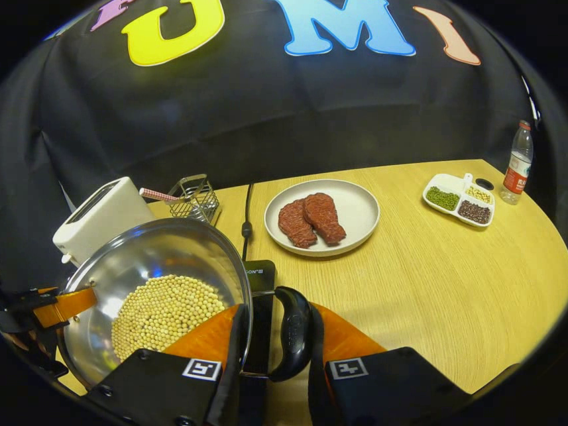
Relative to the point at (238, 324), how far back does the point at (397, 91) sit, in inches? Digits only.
11.8
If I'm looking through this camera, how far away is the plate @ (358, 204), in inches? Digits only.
15.7
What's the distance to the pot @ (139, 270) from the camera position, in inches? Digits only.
8.9
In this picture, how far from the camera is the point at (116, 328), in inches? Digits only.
6.3
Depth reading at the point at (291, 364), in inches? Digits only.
3.2
